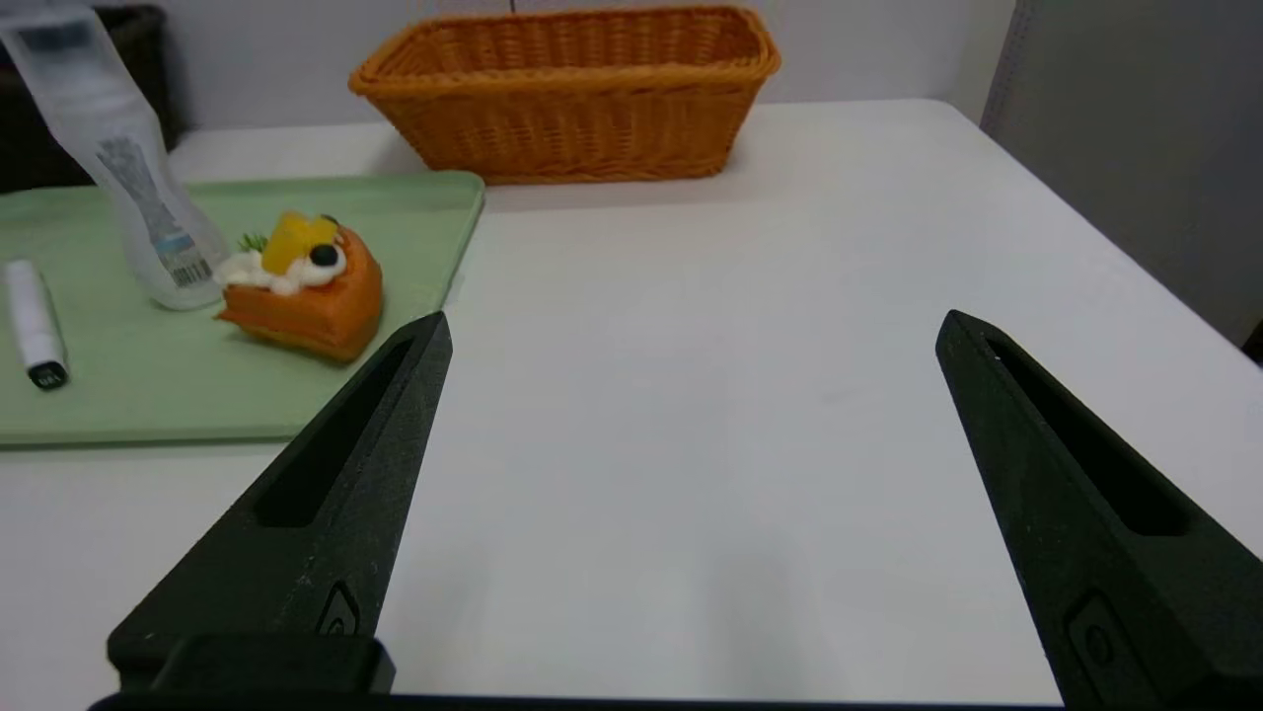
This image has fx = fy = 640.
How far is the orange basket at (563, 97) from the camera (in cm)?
42.6
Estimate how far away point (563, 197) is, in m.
0.465
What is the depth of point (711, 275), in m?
0.377
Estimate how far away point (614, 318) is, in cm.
34.6
